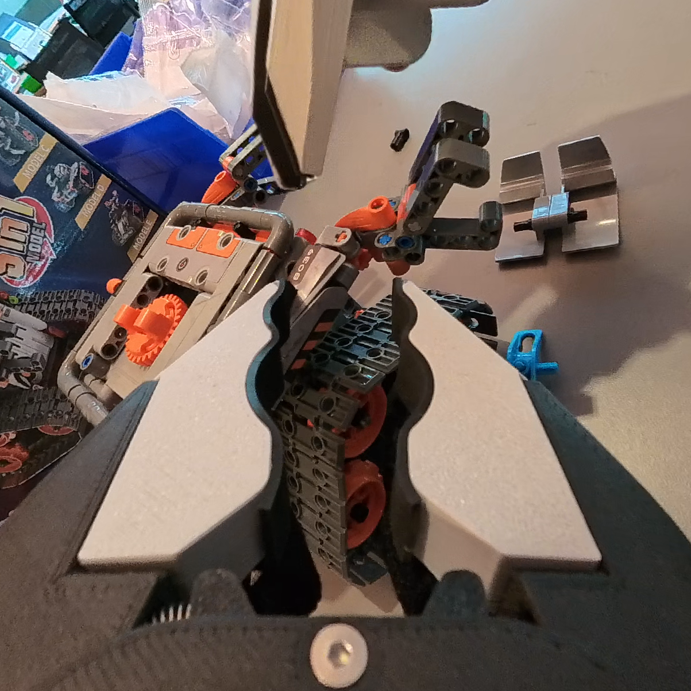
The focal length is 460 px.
measured depth of the grey table at pixel (686, 439): 168 millimetres
point (69, 381) → the grey table at pixel (686, 439) length: 234 millimetres
d(point (367, 253), point (402, 531)): 105 millimetres
nearer of point (367, 253) and point (311, 211): Point (367, 253)
lens-to-point (205, 113) distance: 355 millimetres
